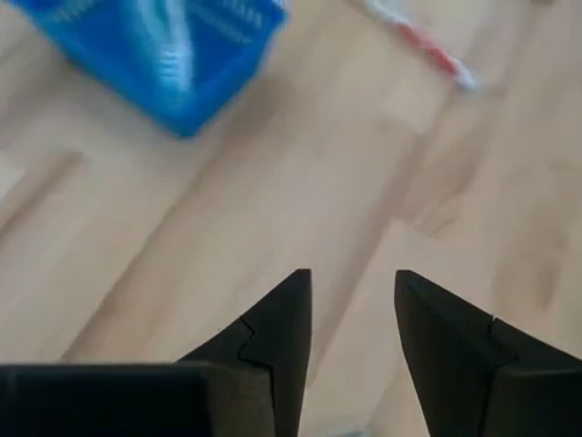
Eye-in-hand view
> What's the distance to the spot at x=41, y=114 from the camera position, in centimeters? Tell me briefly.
Along the camera's viewing axis, the spot at x=41, y=114 is 28.3 cm out.
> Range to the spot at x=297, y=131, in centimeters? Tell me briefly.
The estimated depth of the spot at x=297, y=131 from the camera is 30.4 cm.
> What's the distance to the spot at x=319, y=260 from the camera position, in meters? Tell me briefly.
From the lens, the spot at x=319, y=260 is about 0.275 m away.
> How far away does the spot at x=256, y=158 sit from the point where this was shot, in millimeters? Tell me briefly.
Looking through the camera, the spot at x=256, y=158 is about 293 mm away.
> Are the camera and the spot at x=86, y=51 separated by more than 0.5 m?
no
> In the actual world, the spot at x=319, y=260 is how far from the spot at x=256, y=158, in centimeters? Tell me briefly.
The spot at x=319, y=260 and the spot at x=256, y=158 sit about 8.8 cm from each other.
